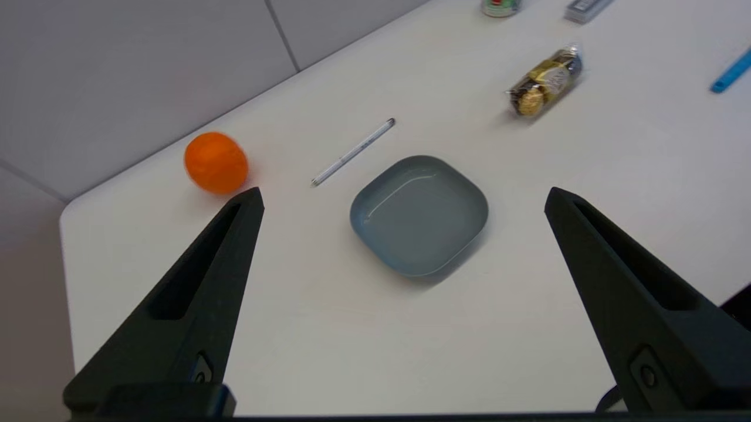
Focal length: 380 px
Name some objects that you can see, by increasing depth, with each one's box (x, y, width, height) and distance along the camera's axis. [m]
- gray square plate: [350, 156, 138, 121], 0.429 m
- orange ball: [184, 132, 64, 62], 0.454 m
- gold wrapped chocolate pack: [507, 45, 75, 71], 0.456 m

